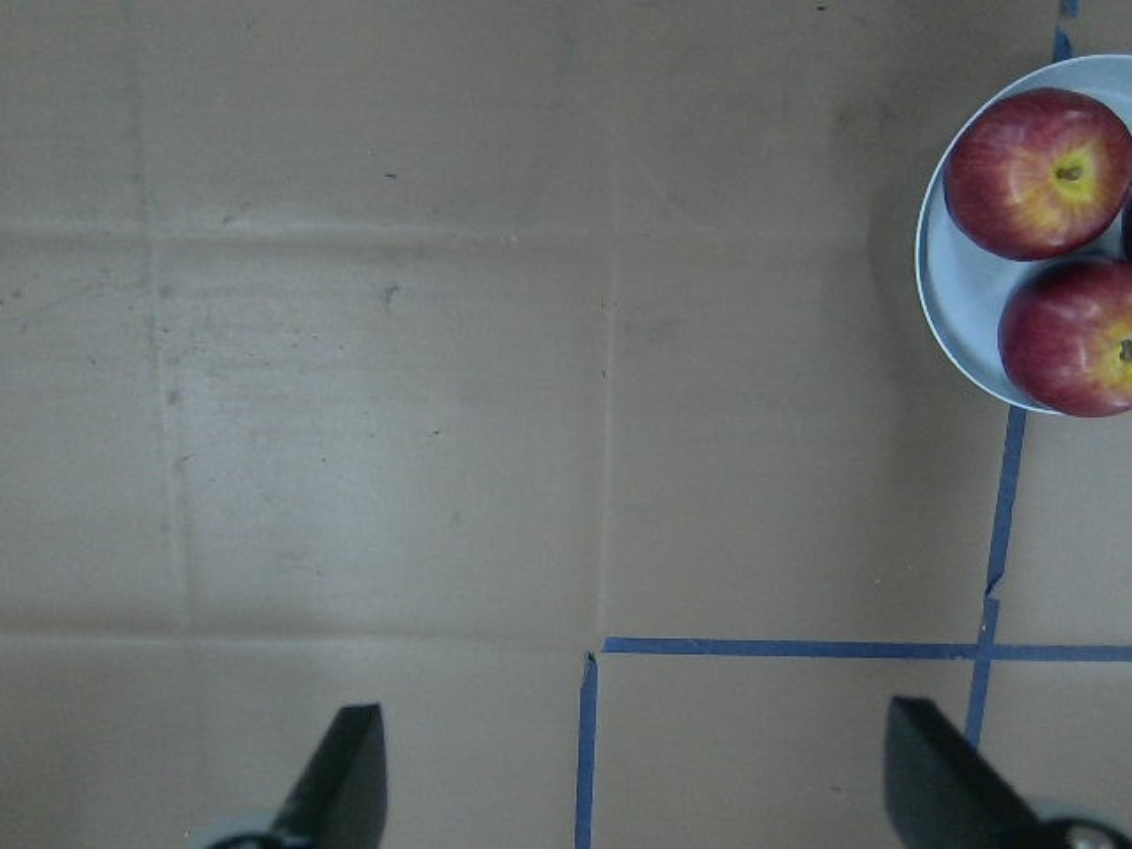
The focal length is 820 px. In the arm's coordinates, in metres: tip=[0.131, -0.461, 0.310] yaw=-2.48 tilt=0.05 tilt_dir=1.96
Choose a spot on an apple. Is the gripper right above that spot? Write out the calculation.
Apple: at (1039, 168)
Going straight down, the gripper lands at: (600, 448)
Offset right in the image ≈ 0.198 m
Offset up in the image ≈ 0.139 m
Image right, in the arm's axes = (cos(yaw), sin(yaw)) = (cos(-2.48), sin(-2.48)) = (-0.789, -0.614)
Image up, in the arm's axes = (-sin(yaw), cos(yaw)) = (0.614, -0.789)
Move = offset right · image right + offset up · image up = 0.198 · (-0.789, -0.614) + 0.139 · (0.614, -0.789) = (-0.071, -0.231) m
Target = tip + move = (0.131, -0.461) + (-0.071, -0.231) = (0.060, -0.692) m
Distance to move = √((-0.071)² + (-0.231)²) = 0.242 m
Lined up (within 0.02 m)? 0.242 ≥ 0.02, so no
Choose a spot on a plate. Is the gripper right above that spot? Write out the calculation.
Plate: at (964, 282)
Going straight down, the gripper lands at: (600, 448)
Offset right in the image ≈ 0.197 m
Offset up in the image ≈ 0.090 m
Image right, in the arm's axes = (cos(yaw), sin(yaw)) = (cos(-2.48), sin(-2.48)) = (-0.789, -0.614)
Image up, in the arm's axes = (-sin(yaw), cos(yaw)) = (0.614, -0.789)
Move = offset right · image right + offset up · image up = 0.197 · (-0.789, -0.614) + 0.090 · (0.614, -0.789) = (-0.100, -0.192) m
Target = tip + move = (0.131, -0.461) + (-0.100, -0.192) = (0.031, -0.653) m
Distance to move = √((-0.100)² + (-0.192)²) = 0.216 m
Lined up (within 0.02 m)? 0.216 ≥ 0.02, so no
